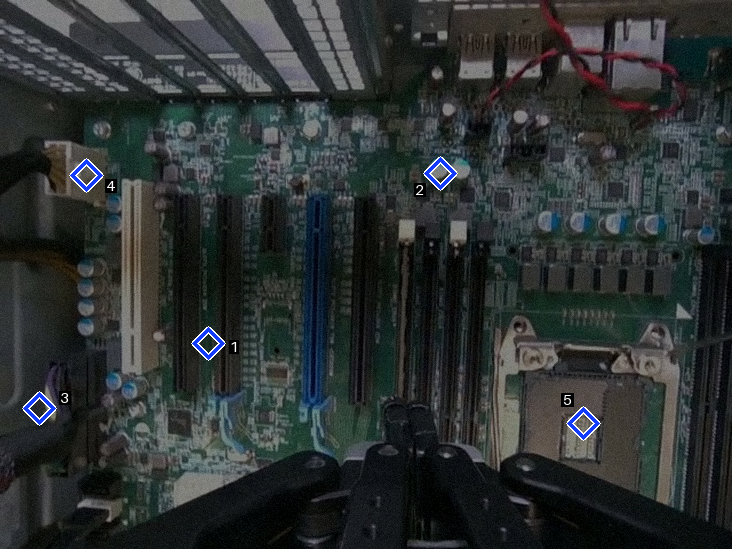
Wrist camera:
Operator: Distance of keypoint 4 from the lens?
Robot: 194 mm
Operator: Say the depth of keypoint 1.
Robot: 209 mm
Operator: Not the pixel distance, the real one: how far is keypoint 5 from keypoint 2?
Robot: 123 mm
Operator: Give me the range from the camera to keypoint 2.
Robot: 186 mm
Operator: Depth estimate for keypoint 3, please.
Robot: 199 mm
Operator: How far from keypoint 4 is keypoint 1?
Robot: 91 mm
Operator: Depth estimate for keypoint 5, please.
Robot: 192 mm
